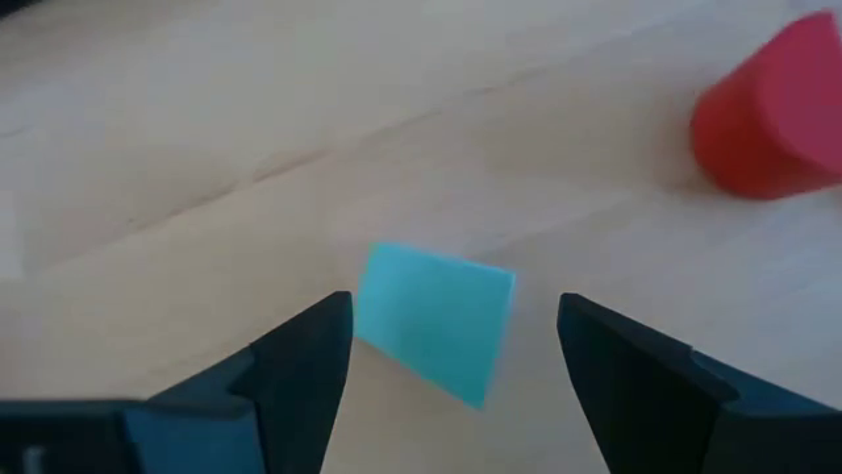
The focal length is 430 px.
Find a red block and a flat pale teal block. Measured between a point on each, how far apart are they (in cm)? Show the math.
Red block: pixel (771, 125), depth: about 9.2 cm
Flat pale teal block: pixel (434, 323), depth: about 10.6 cm
Difference across the image: about 8.7 cm
Depth difference = 10.6 - 9.2 = 1.4 cm
Distance = sqrt(difference across the image^2 + depth difference^2) = sqrt(8.7^2 + 1.4^2) = 8.8 cm
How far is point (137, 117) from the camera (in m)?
0.13
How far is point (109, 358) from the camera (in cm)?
12.6
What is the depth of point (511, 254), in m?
0.11
